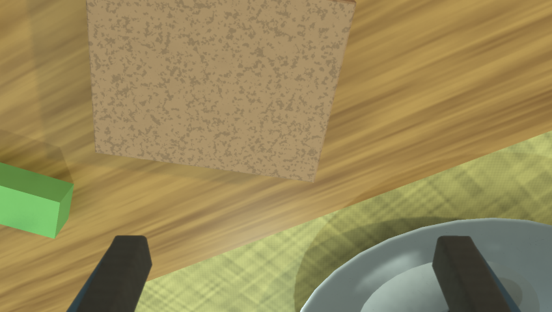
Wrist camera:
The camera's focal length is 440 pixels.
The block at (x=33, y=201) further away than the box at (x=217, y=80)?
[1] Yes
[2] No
1
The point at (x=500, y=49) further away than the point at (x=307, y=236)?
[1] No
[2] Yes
1
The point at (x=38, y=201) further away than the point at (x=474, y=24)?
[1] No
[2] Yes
2
